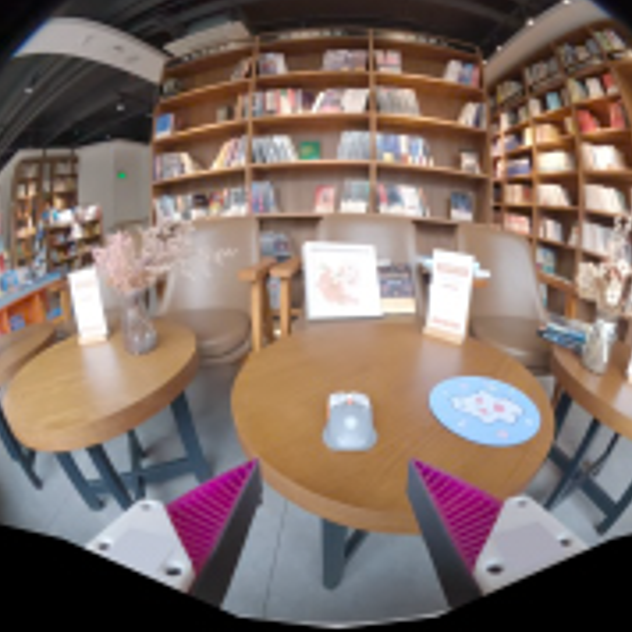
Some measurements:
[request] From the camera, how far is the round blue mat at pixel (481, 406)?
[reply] 448 millimeters
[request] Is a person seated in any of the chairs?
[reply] No, nobody is seated.
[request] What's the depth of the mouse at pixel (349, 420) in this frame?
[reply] 377 millimeters
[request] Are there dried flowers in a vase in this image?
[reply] Yes, there are.
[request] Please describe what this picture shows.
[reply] The picture shows a two-jawed gripper in front of a round wooden table holding a computer mouse, a blue mat and upright signs, with chairs and well-stocked bookshelves behind it.
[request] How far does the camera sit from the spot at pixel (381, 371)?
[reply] 582 millimeters
